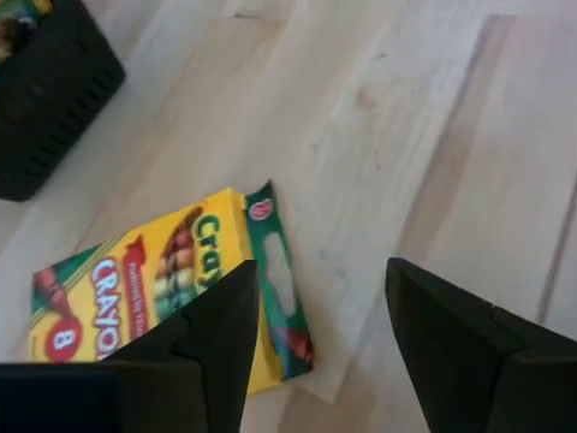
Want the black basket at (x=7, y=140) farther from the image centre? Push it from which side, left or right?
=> right
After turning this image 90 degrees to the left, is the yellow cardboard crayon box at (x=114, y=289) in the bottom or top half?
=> bottom
